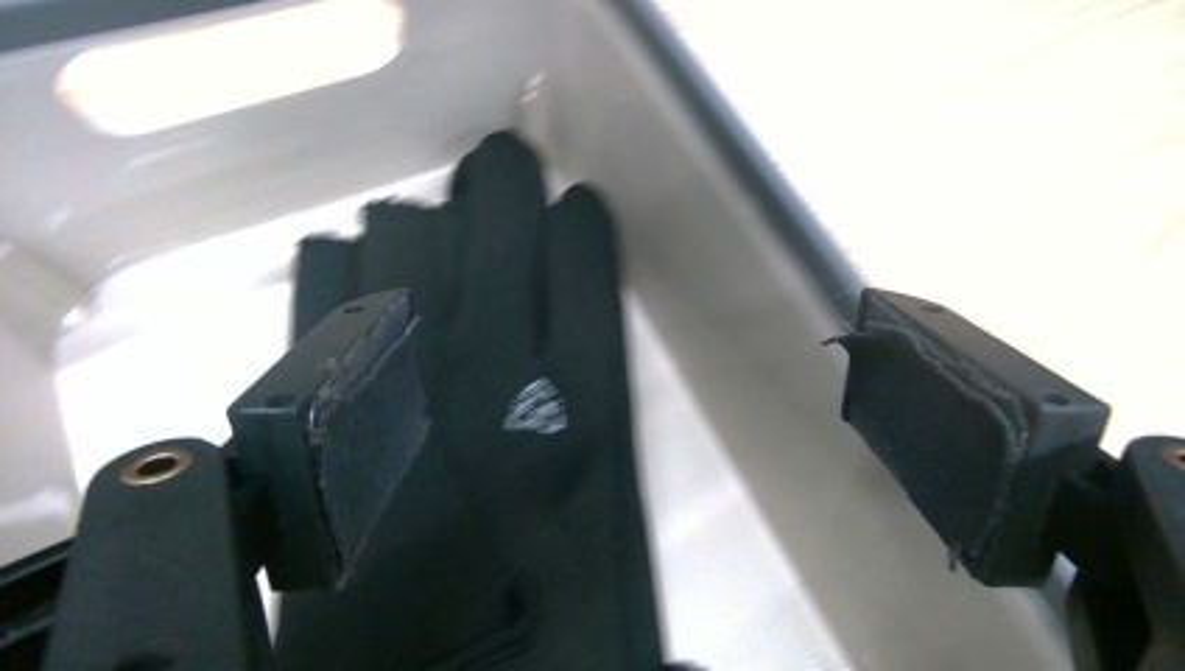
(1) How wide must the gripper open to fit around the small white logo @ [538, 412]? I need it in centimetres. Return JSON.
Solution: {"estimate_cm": 1.7}
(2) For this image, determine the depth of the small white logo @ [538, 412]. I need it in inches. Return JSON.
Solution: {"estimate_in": 8.2}
